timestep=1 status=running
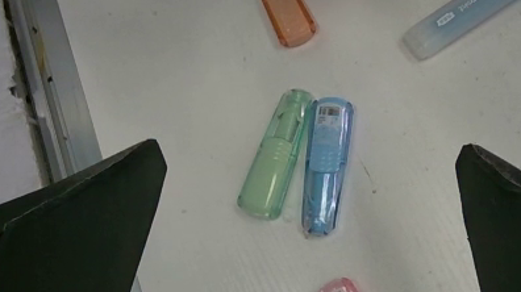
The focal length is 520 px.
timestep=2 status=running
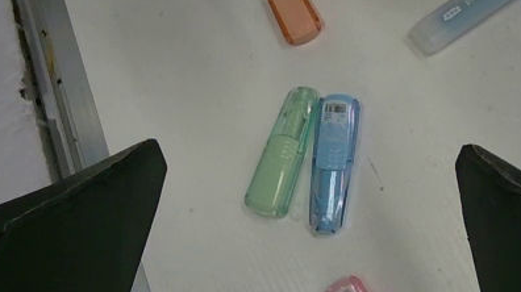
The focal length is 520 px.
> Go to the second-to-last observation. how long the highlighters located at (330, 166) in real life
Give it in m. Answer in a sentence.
Measured along its longest side, the highlighters located at (330, 166) is about 0.085 m.
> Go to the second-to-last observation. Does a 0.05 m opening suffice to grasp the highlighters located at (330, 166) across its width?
Yes.
